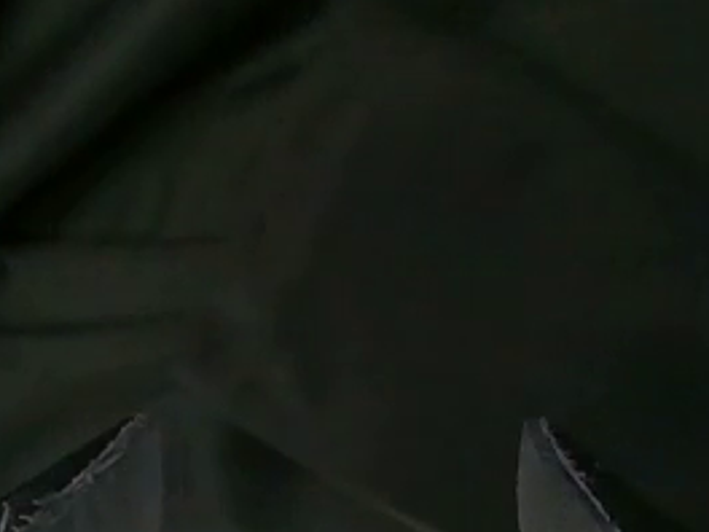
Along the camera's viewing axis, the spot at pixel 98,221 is 25.5cm out.
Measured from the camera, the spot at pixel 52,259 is 25.9cm away.
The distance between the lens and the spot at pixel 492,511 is 23.9cm.
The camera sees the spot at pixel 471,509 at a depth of 24.0cm.
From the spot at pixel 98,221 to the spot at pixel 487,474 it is 11.0cm.
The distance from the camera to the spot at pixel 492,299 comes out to 23.1cm.
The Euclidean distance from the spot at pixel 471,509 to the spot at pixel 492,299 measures 4.9cm.
